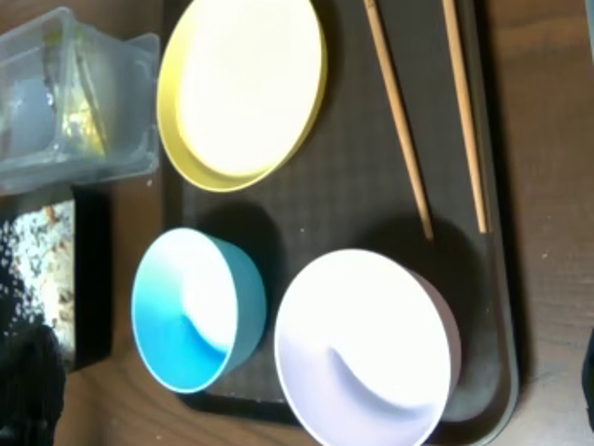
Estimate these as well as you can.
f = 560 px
What distance along the pointing axis separates the jaws from the black tray at (330, 204)? Answer: 28.4cm
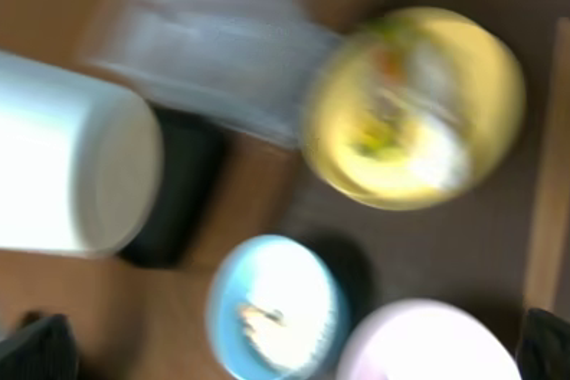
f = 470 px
What distance along the pointing axis separates the jaws from the blue bowl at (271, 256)? Answer: 28.4cm
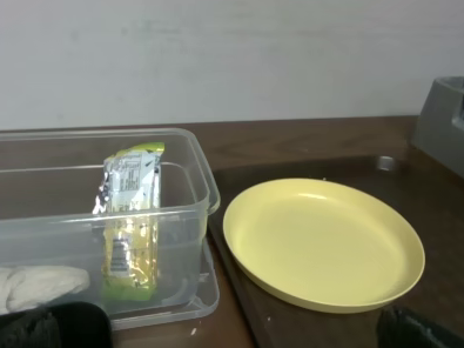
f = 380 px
What distance along the pointing axis separates the jaws from the plate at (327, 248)? Answer: 23.4cm
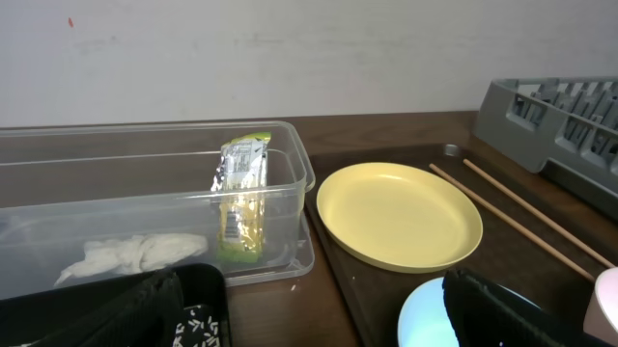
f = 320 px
What distance along the pointing axis separates the jaws from the plate at (402, 220)? Answer: 23.3cm
